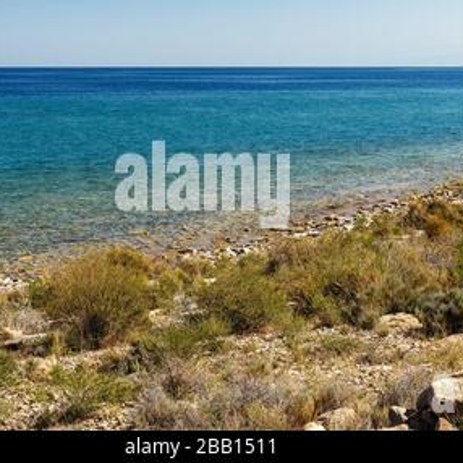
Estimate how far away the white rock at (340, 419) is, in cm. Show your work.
Edge pixels: (317, 421), (358, 416)
Physical size ≈ 33.9 cm
Apparent size = √((358 - 317)² + (421 - 416)²) = 41 px
Focal length ≈ 640 px
Distance = focal length × physical size / apparent size = 640 × 33.9 / 41 = 529.2 cm
